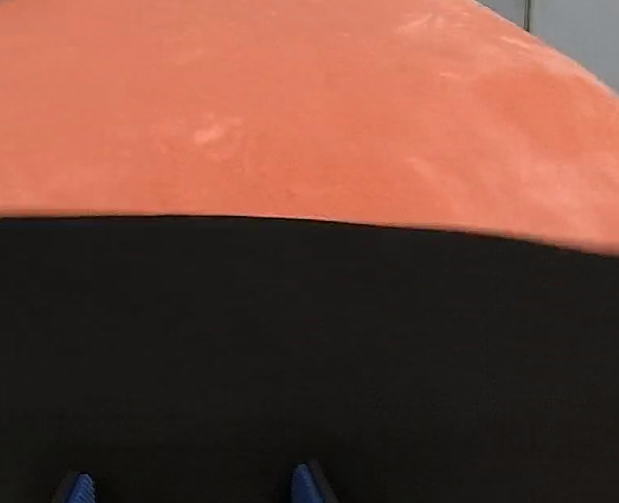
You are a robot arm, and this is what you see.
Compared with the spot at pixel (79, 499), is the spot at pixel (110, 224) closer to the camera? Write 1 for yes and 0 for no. 0
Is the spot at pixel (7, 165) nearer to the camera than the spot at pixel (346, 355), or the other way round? The spot at pixel (346, 355).
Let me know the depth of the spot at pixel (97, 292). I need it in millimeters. Approximately 166 millimetres.
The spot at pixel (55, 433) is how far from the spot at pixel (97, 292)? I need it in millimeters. Approximately 58 millimetres.
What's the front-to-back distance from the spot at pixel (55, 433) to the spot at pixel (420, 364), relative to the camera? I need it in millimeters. Approximately 31 millimetres.
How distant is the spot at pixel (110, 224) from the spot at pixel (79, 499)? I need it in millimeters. Approximately 129 millimetres.
